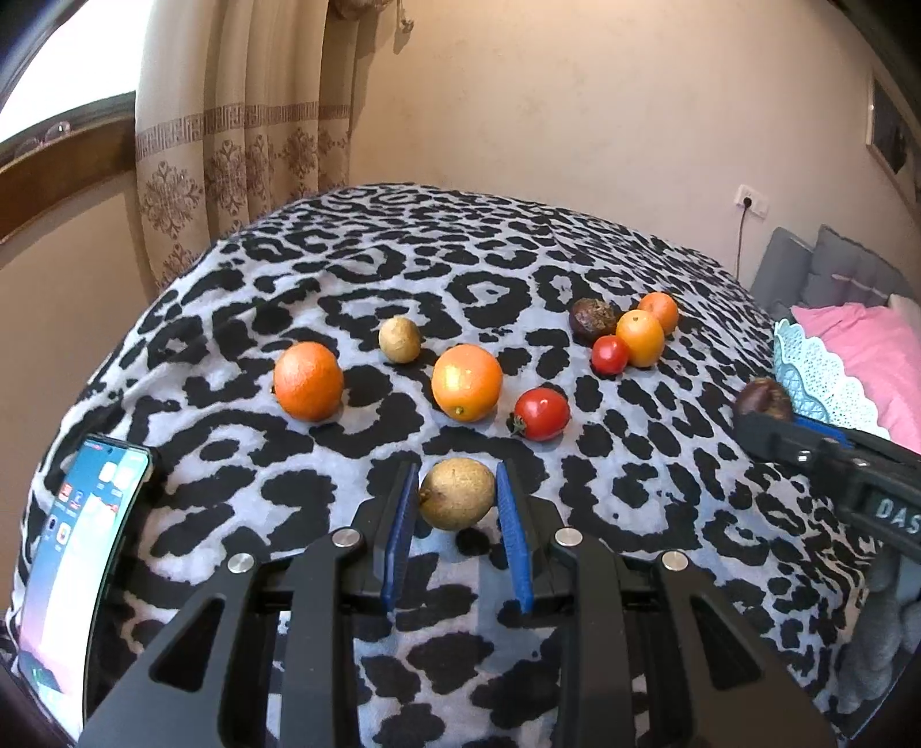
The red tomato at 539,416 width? 1.1 in
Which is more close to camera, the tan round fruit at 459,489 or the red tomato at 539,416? the tan round fruit
